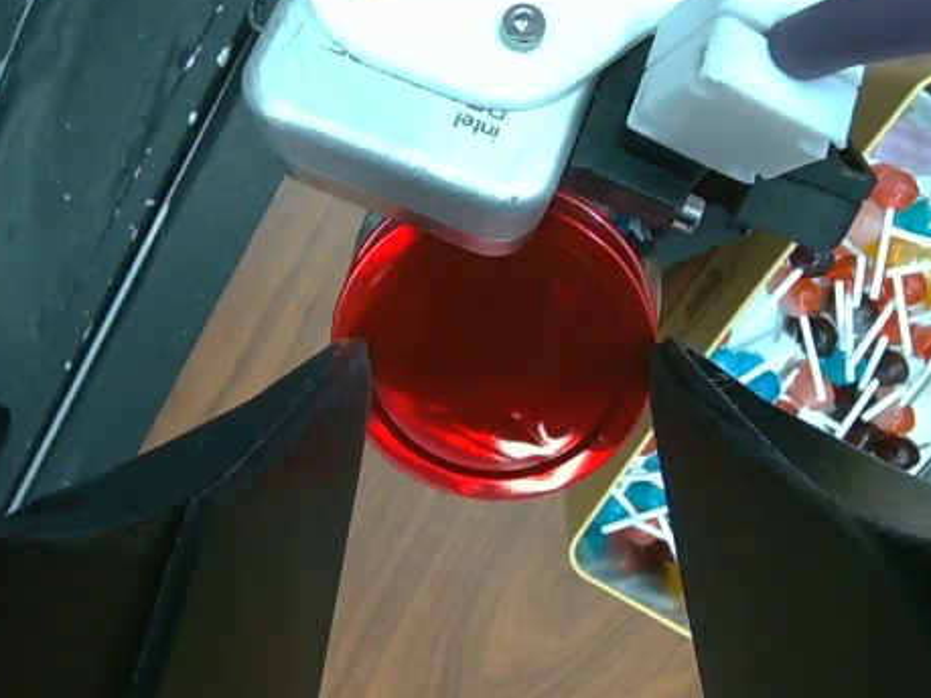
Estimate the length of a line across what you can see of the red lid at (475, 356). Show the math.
Real size ≈ 5.3 cm
Edges: (374, 372), (654, 329)
Size in pixels = √((654 - 374)² + (372 - 329)²) = 283 px
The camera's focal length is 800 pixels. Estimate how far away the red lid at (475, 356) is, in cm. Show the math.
Depth = focal length × real size / size in pixels = 800 × 5.3 / 283 = 15.0 cm
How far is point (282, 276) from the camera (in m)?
0.284
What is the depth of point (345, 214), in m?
0.278
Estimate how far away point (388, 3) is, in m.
0.095
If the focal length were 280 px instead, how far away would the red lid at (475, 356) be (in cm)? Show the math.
Depth = focal length × real size / size in pixels = 280 × 5.3 / 283 = 5.2 cm
